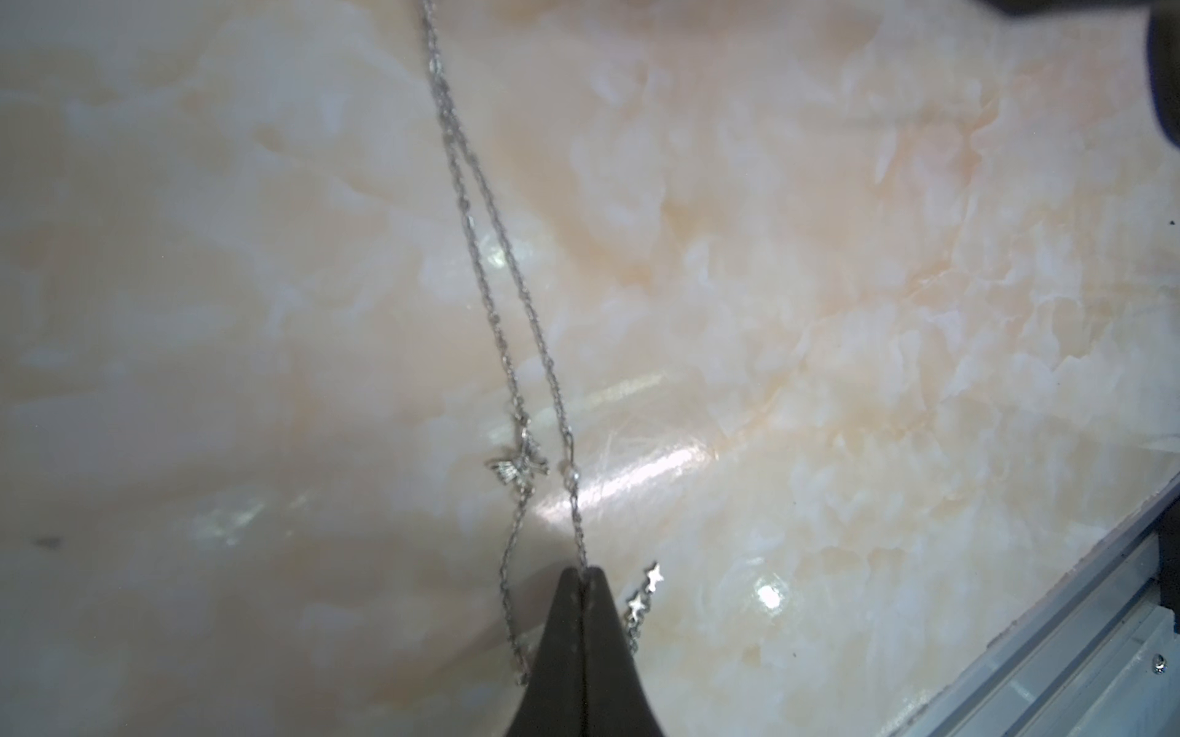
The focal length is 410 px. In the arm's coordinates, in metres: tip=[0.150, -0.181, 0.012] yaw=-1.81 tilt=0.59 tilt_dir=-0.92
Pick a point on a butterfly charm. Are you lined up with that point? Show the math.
Butterfly charm: pixel (517, 468)
Spot straight below the gripper: (577, 582)
Offset right in the picture ~ -0.014 m
Offset up in the picture ~ 0.027 m
Picture right, in the arm's axes = (cos(yaw), sin(yaw)) = (cos(-1.81), sin(-1.81)) = (-0.237, -0.972)
Picture up, in the arm's axes = (-sin(yaw), cos(yaw)) = (0.972, -0.237)
Move = offset right * picture right + offset up * picture up = -0.014 * (-0.237, -0.972) + 0.027 * (0.972, -0.237) = (0.030, 0.007) m
New position = tip + move = (0.150, -0.181) + (0.030, 0.007) = (0.180, -0.174) m
Length of the move = sqrt(0.030**2 + 0.007**2) = 0.031 m
Lined up (within 0.02 m)? 0.031 >= 0.02, so no
